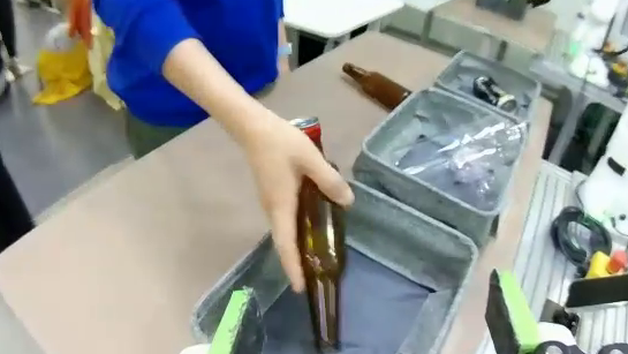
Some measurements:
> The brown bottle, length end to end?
About 15 centimeters
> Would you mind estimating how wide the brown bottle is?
About 4 centimeters
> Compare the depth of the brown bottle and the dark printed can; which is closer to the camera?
The brown bottle
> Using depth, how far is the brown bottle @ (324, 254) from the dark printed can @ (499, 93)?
About 75 centimeters
